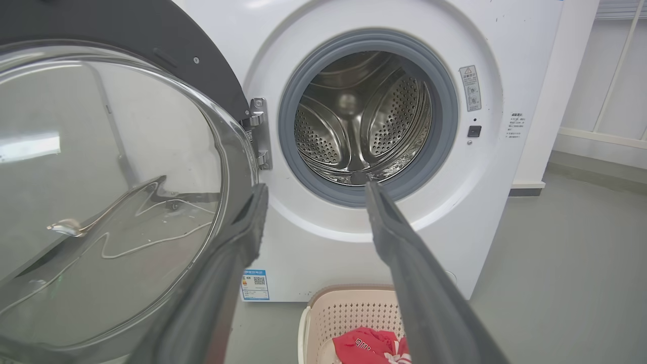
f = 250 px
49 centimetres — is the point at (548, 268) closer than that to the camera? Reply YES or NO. NO
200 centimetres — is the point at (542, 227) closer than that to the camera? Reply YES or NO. YES
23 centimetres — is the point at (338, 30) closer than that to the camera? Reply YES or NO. NO
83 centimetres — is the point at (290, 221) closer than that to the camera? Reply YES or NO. YES
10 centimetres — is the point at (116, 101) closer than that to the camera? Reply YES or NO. NO
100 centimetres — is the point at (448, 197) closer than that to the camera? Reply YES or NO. YES
